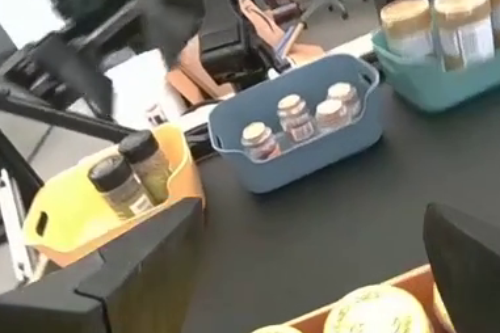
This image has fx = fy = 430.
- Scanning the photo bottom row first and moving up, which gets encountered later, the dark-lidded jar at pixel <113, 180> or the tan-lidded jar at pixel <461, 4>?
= the tan-lidded jar
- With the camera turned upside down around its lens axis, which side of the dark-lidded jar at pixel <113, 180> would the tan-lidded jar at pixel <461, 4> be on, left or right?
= left
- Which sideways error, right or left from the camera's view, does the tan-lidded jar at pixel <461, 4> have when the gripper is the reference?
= right
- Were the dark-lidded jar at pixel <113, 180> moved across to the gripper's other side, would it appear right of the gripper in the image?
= yes
